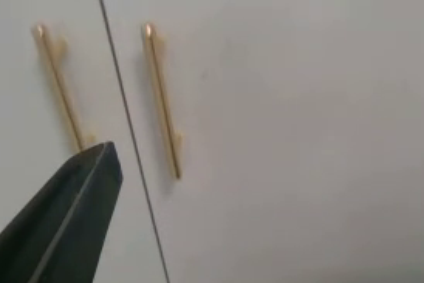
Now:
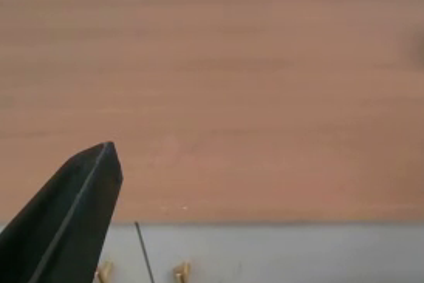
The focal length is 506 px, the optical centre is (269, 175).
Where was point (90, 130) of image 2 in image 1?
out of view
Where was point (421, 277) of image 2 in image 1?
out of view
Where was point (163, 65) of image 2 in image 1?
out of view
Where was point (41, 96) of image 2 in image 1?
out of view
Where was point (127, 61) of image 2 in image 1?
out of view
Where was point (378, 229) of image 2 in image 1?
out of view
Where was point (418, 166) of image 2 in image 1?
out of view
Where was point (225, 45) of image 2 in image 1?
out of view
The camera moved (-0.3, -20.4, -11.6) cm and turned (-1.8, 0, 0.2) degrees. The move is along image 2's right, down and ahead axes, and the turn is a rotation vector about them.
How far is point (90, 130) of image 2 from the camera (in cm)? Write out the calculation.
In image 1: out of view, so can't triangulate
Estimated depth: about 51.0 cm
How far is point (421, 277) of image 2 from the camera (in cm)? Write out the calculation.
In image 1: out of view, so can't triangulate
Estimated depth: about 50.1 cm
